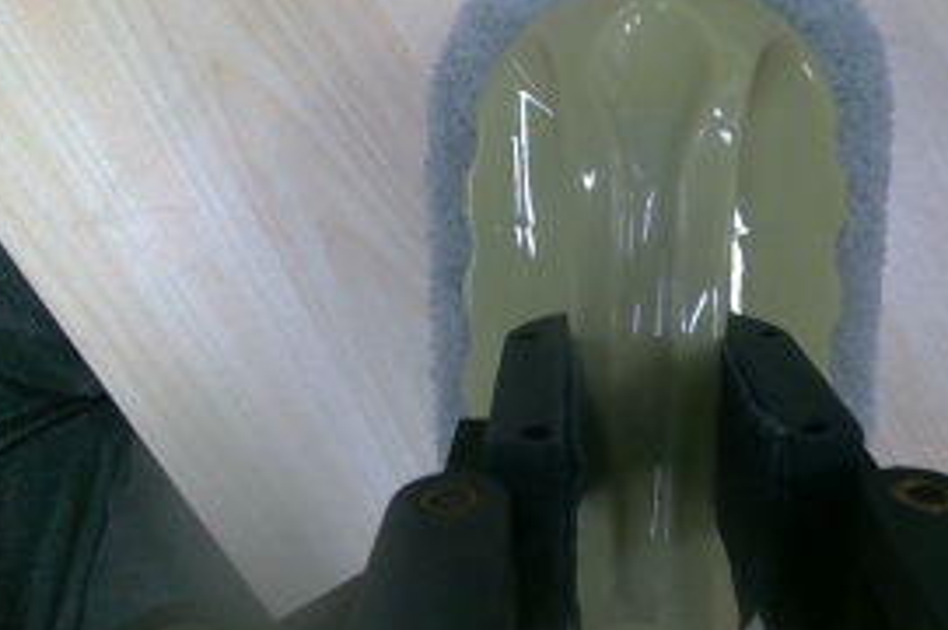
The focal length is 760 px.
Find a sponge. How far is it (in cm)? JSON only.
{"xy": [746, 15], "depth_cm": 9.9}
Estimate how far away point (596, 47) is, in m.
0.095
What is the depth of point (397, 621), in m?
0.057
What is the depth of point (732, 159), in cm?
9.6
